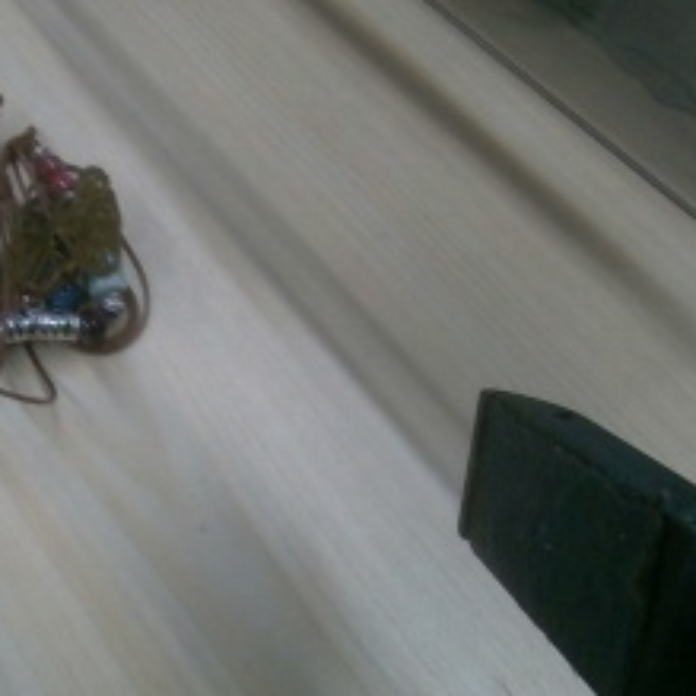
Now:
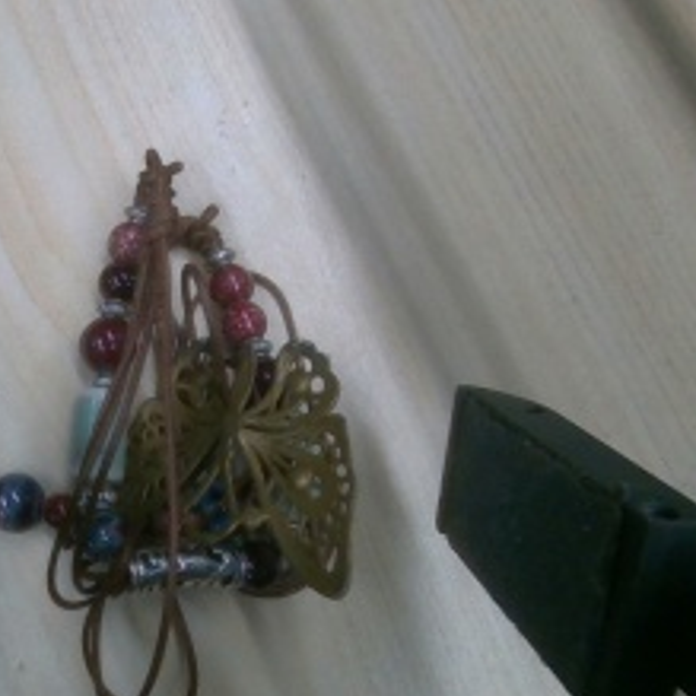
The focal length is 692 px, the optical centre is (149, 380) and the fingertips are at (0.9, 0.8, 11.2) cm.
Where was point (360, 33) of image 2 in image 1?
[116, 25]
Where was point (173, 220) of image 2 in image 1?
[4, 137]
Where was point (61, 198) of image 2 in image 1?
out of view
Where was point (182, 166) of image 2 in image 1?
[2, 98]
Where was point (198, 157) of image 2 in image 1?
[19, 107]
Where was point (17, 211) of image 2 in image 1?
out of view
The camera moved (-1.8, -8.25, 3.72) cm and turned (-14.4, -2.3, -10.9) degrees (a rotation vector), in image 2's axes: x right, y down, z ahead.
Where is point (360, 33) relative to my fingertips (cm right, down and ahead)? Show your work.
Match in image 1: (116, 25)
Lens distortion: small
With the camera's turn undone = (116, 25) rotated by (14.4, 2.3, 10.9) degrees = (239, -230)
Parallax in y = -230 - 33 = -263 px
Pixels from centre = -230 - 380 = -610 px
Depth = (focal length × move down - pixels from centre × move ahead) / parallax = (692 × (-8.25) - (-610) × 3.72) / (-263) = (-5709 - (-2269.2)) / (-263) = -3439.8 / (-263) = 13.1 cm
Right of the camera = (x - centre x) × depth / focal length = (360 - 149) × 13.1 / 692 = 4.0 cm
Down from the camera = (y - centre y) × depth / focal length = (33 - 380) × 13.1 / 692 = -6.6 cm
Offset = (right, down, depth) - fingertips = (4.0, -6.6, 13.1) - (0.9, 0.8, 11.2) = (3.1, -7.4, 1.9) cm
Is that point where the fingertips would close? no
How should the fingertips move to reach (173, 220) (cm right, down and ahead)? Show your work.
Match in image 1: (4, 137)
Lens distortion: small
With the camera's turn undone = (4, 137) rotated by (14.4, 2.3, 10.9) degrees = (87, -104)
Parallax in y = -104 - 220 = -324 px
Pixels from centre = -104 - 380 = -484 px
Depth = (focal length × move down - pixels from centre × move ahead) / parallax = (692 × (-8.25) - (-484) × 3.72) / (-324) = (-5709 - (-1800.48)) / (-324) = -3908.52 / (-324) = 12.1 cm
Right of the camera = (x - centre x) × depth / focal length = (173 - 149) × 12.1 / 692 = 0.4 cm
Down from the camera = (y - centre y) × depth / focal length = (220 - 380) × 12.1 / 692 = -2.8 cm
Offset = (right, down, depth) - fingertips = (0.4, -2.8, 12.1) - (0.9, 0.8, 11.2) = (-0.5, -3.6, 0.9) cm
Is that point where the fingertips would close? no
